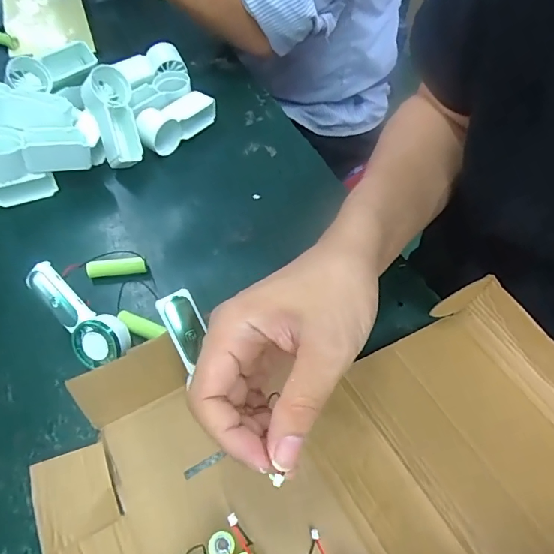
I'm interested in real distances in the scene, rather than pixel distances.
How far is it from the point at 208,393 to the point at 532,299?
0.783ft

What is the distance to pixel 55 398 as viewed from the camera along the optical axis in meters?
0.326

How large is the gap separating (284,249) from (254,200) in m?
0.067

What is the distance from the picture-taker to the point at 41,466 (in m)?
0.281

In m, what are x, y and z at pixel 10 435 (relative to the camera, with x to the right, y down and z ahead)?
(-0.189, 0.112, 0.311)

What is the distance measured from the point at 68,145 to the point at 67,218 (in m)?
0.071

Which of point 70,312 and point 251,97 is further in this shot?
point 251,97

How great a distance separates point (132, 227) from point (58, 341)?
0.405 ft

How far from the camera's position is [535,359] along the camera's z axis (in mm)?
325

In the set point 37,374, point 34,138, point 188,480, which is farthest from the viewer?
point 34,138

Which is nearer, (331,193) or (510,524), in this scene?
(510,524)

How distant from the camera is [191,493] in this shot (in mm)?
297

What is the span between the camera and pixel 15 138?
0.409 meters

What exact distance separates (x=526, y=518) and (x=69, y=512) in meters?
0.285

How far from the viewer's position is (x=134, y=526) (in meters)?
0.285

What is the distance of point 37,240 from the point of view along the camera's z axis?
409 millimetres

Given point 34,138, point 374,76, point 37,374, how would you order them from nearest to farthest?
point 37,374 → point 34,138 → point 374,76

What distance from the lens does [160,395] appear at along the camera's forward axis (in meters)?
0.323

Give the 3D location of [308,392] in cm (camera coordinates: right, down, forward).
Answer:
(1.6, 5.6, 21.4)

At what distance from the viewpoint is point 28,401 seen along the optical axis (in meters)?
0.323

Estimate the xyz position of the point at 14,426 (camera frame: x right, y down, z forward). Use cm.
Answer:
(-18.8, 10.7, 31.4)

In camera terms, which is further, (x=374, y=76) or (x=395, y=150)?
(x=374, y=76)

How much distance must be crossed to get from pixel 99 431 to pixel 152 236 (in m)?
0.178
